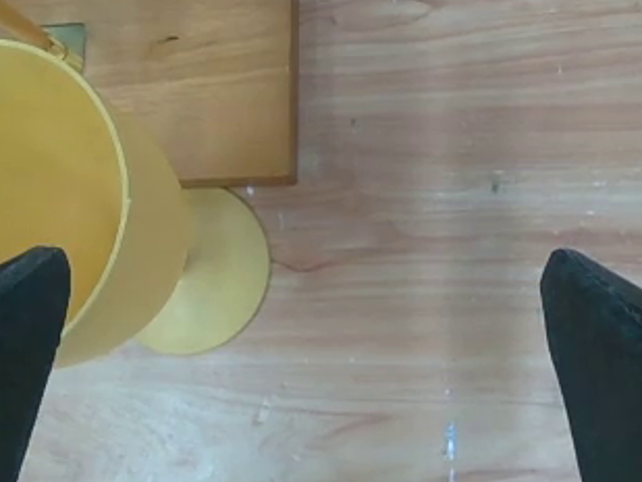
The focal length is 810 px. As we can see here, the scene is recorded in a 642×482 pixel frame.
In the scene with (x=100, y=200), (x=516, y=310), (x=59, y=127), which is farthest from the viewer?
(x=516, y=310)

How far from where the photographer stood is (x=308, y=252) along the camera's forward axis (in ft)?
1.14

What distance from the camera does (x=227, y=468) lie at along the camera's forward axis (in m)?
0.34

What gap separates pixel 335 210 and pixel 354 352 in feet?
0.20

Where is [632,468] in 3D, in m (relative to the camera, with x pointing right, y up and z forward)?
(0.042, -0.030, 0.110)

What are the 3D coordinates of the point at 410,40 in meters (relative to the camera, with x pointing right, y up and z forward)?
(0.040, 0.089, 0.351)

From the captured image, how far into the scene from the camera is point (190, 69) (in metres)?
0.34

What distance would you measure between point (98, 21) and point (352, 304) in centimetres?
16.7

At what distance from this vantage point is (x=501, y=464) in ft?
1.06

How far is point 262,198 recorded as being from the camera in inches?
13.87

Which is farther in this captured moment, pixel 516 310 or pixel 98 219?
pixel 516 310

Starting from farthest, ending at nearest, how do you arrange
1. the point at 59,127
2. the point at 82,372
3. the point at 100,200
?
the point at 82,372 → the point at 100,200 → the point at 59,127

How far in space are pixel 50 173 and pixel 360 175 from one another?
0.458 ft

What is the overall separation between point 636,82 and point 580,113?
27mm

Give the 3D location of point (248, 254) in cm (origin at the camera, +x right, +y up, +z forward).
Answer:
(-3.1, -0.5, 34.9)

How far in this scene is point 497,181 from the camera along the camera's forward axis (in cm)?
33.7

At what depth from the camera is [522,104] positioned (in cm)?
33.9

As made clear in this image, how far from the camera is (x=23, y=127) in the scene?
9.17 inches

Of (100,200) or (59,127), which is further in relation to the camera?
(100,200)

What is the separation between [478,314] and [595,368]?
0.21m

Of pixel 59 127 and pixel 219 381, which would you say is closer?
pixel 59 127

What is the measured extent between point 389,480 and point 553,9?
0.686 ft

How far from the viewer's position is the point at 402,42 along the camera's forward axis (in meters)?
0.35
